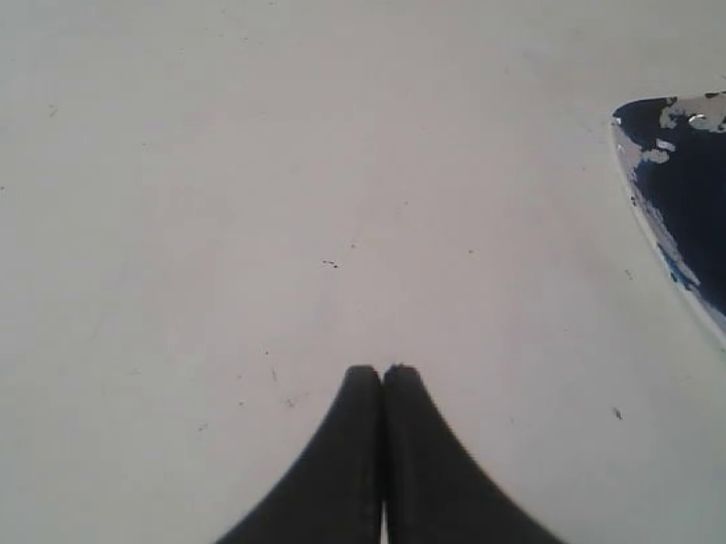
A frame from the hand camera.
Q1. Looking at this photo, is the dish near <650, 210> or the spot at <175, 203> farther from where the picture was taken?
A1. spot at <175, 203>

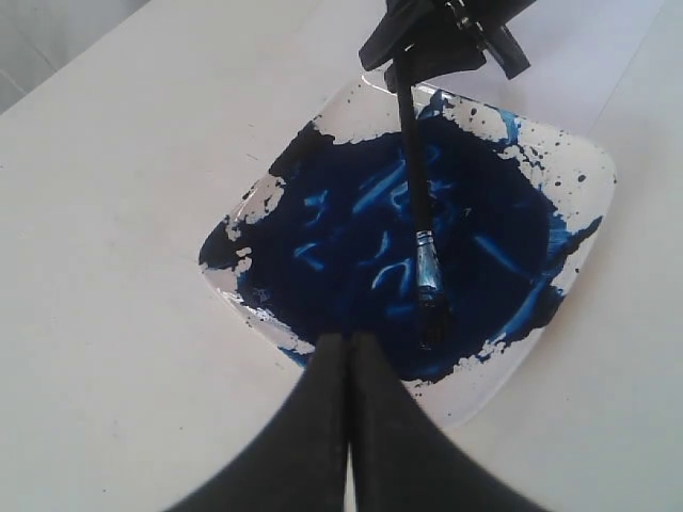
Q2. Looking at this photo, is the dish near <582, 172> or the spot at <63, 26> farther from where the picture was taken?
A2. spot at <63, 26>

